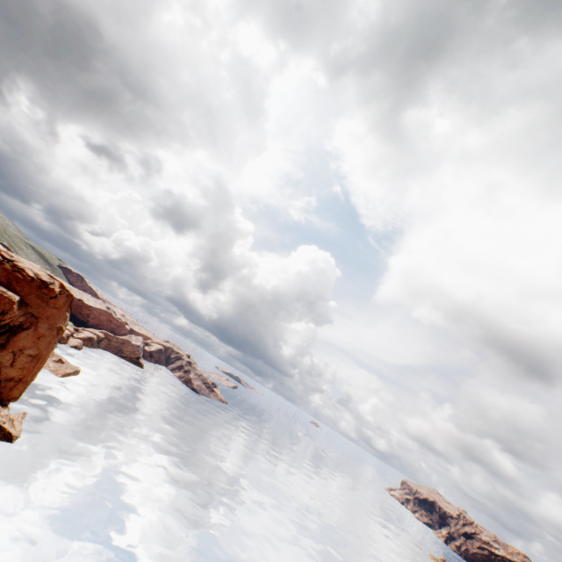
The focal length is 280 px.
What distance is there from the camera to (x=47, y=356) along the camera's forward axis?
4906 cm

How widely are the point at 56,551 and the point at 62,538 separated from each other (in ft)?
5.60

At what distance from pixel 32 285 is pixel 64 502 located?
102 ft

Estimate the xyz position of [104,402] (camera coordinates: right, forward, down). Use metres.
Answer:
(-40.80, 65.12, 28.19)

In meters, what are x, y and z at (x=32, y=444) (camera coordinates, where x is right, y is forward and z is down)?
(-34.60, 39.19, 22.84)

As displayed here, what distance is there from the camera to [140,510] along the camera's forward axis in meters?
39.1

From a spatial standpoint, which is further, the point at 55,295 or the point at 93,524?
the point at 55,295

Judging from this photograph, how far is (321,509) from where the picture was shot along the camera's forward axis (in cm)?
7988

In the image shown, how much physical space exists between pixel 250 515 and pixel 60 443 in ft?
120

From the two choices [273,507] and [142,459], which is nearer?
[142,459]

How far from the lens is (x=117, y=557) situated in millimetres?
30438

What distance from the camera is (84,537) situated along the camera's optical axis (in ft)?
99.8

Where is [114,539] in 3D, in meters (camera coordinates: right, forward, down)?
(-19.12, 32.28, 29.71)

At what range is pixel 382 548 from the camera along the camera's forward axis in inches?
3083

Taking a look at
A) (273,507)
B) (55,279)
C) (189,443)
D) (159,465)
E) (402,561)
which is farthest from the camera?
(402,561)

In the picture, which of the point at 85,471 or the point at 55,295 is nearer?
the point at 85,471

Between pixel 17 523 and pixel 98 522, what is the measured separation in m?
8.51

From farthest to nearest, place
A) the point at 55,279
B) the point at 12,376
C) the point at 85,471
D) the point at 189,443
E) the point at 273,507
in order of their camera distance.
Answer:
1. the point at 189,443
2. the point at 273,507
3. the point at 55,279
4. the point at 12,376
5. the point at 85,471

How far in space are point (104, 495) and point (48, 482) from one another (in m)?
7.17

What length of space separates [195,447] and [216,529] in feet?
92.9

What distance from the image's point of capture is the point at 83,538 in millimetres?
30250

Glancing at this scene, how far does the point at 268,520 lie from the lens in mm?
56781

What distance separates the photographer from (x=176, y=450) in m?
63.0
